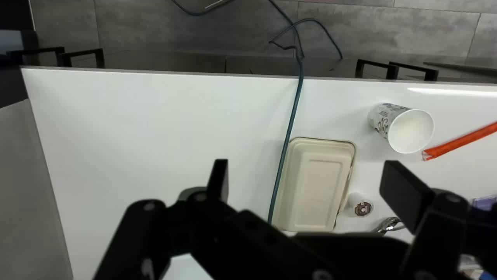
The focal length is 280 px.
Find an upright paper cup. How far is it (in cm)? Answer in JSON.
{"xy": [412, 130], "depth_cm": 53.6}
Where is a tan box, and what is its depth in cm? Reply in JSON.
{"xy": [318, 190], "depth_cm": 59.5}
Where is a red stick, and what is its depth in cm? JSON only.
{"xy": [462, 140], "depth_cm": 66.2}
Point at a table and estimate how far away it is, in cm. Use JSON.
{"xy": [155, 128], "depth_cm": 59.9}
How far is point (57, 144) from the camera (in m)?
0.60
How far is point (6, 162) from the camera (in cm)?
50.5
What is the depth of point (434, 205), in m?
0.11
